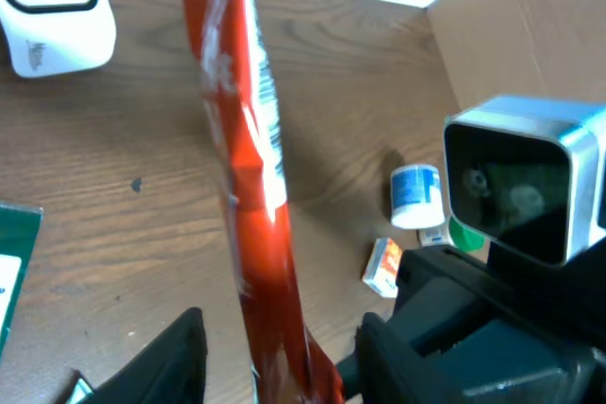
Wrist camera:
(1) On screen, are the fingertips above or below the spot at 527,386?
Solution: above
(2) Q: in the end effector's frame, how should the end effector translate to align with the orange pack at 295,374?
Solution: right 0.4 centimetres / down 1.2 centimetres
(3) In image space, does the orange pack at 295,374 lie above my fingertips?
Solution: no
